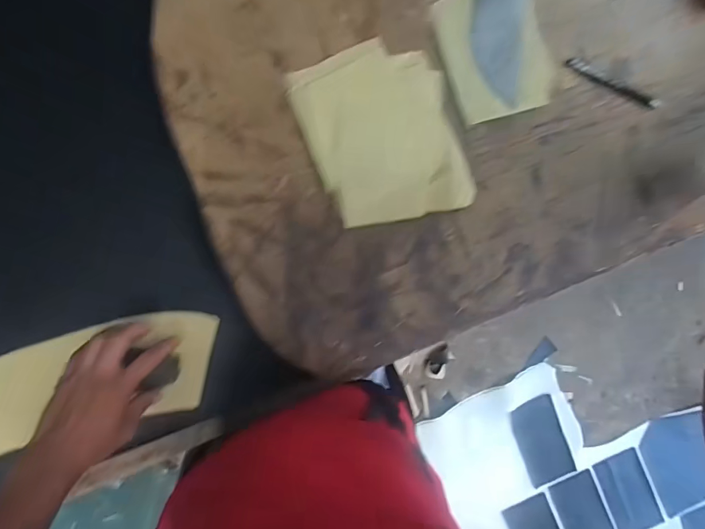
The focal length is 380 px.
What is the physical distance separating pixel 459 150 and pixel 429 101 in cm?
7.3

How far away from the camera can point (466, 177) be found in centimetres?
49.1

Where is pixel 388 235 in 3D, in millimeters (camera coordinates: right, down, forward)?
(47, -37, 489)

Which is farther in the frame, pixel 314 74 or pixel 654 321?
pixel 654 321

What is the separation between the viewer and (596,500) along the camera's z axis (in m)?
1.423

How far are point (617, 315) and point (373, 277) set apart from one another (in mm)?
1282

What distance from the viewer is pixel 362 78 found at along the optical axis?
469 mm

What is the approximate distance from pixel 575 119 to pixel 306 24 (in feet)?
1.203

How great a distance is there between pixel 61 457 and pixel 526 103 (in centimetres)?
64.5

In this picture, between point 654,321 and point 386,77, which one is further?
point 654,321

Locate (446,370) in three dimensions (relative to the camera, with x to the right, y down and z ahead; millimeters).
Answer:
(343, 390, 1389)

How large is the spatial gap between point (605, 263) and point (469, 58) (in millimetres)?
325

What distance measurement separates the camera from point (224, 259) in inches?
18.87

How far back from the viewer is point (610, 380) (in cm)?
140.7

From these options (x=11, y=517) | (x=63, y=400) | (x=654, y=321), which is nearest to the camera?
(x=11, y=517)

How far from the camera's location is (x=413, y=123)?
48.1 cm

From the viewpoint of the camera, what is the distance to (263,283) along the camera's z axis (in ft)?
1.588

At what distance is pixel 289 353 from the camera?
48.0 cm

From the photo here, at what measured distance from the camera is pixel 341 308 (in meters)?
0.491

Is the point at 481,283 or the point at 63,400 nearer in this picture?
the point at 63,400

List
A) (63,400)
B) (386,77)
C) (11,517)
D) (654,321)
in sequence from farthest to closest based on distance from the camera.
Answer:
(654,321)
(386,77)
(63,400)
(11,517)

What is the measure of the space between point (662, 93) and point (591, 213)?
0.182 m

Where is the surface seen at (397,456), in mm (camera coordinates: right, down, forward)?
(43, 182, 358)
